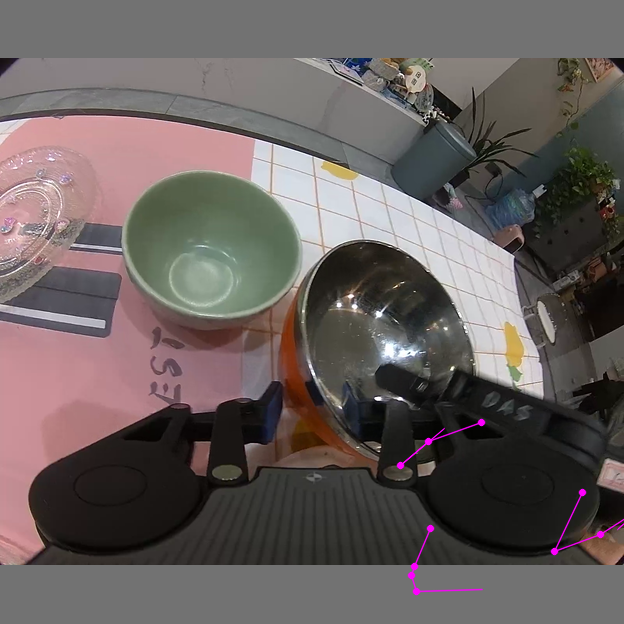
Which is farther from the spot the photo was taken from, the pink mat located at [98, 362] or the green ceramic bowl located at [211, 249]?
green ceramic bowl

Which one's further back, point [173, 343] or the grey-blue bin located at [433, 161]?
grey-blue bin located at [433, 161]

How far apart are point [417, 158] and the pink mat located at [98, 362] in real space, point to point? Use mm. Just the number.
1466

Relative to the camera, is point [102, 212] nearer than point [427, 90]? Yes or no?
Yes

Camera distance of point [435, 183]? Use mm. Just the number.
1247

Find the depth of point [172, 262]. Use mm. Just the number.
177

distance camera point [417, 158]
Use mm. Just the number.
1193

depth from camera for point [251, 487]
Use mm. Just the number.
55

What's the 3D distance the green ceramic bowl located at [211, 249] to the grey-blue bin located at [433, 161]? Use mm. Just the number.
1336

